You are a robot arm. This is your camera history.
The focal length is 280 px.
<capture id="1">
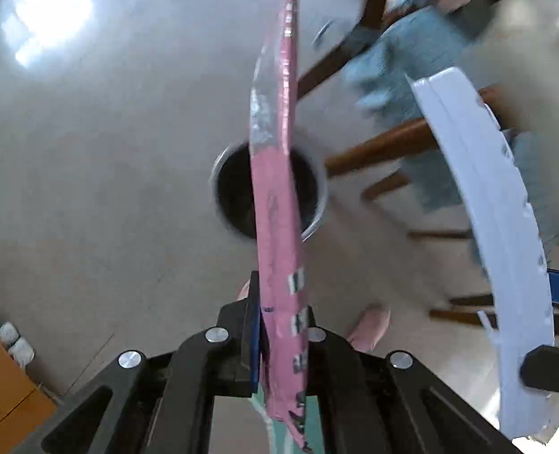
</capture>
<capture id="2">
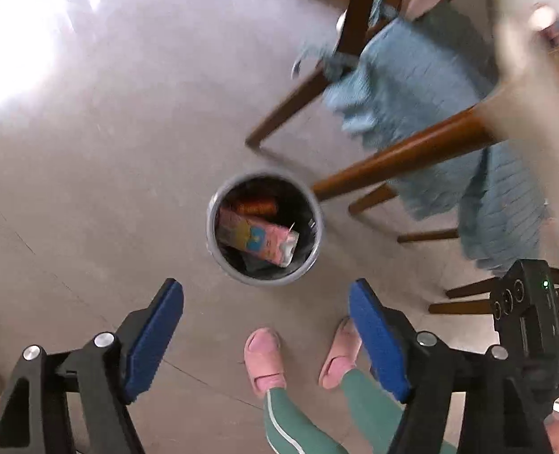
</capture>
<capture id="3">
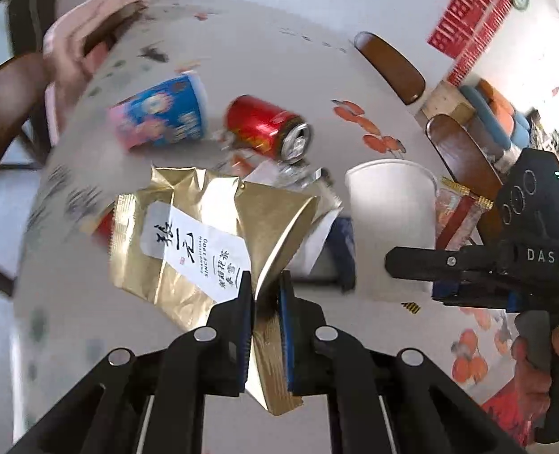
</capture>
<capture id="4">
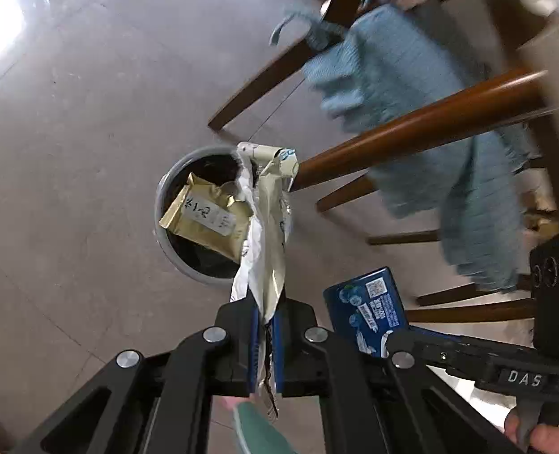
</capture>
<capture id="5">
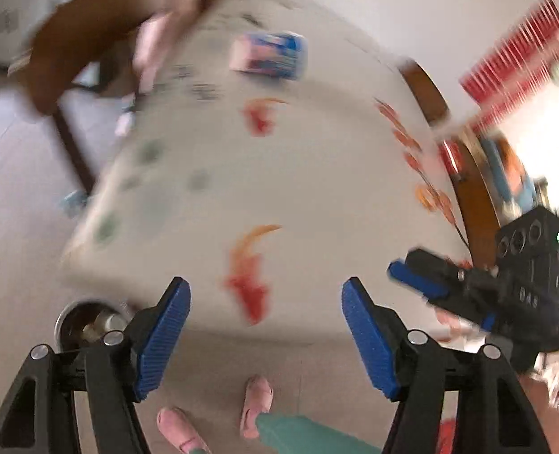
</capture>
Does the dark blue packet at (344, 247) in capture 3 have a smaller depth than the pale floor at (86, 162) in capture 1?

yes

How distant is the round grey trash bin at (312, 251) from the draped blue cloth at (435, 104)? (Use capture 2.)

0.398 m

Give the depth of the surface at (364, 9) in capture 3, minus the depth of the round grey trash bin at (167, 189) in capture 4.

0.513 m

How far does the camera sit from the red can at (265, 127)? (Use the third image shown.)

0.305 m

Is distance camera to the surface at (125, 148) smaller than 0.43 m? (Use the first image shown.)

no

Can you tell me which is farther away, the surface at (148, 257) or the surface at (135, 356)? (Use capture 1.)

the surface at (148, 257)

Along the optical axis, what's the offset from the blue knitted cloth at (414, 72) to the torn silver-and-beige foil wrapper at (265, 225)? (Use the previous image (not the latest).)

-0.279 m

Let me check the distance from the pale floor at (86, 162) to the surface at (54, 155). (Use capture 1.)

0.127 m

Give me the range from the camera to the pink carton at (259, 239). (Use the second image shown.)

0.594 m

